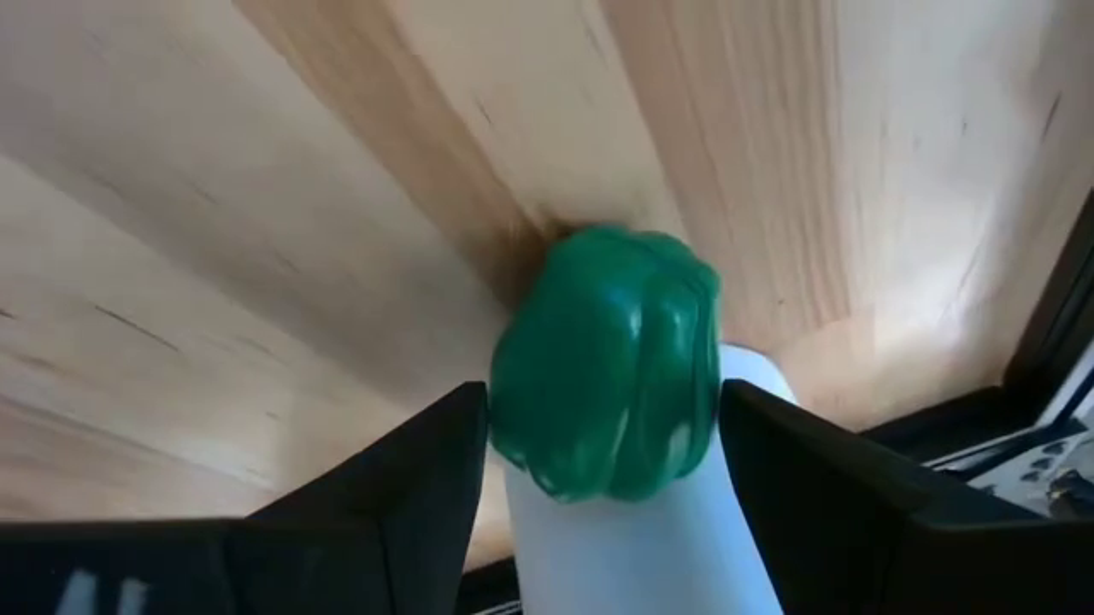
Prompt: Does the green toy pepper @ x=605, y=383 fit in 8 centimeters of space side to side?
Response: yes

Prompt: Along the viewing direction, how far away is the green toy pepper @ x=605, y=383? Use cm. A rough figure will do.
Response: 10

